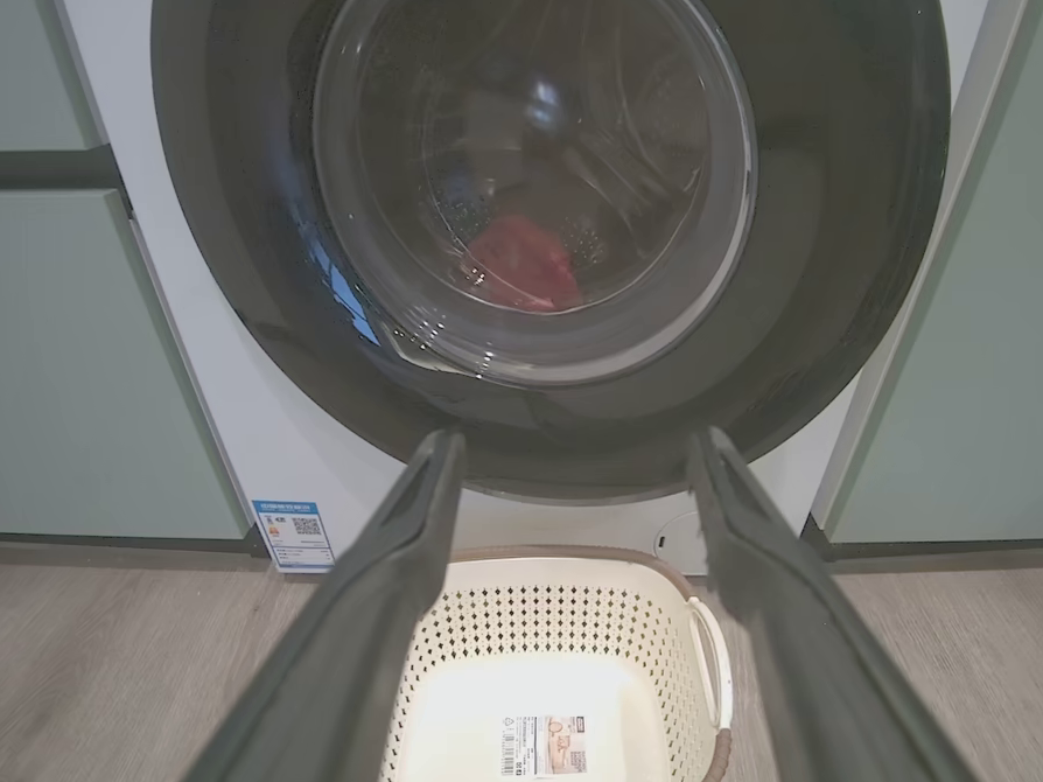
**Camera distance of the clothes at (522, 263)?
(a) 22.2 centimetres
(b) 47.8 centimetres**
b

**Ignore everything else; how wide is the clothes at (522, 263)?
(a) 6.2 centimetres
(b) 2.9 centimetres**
a

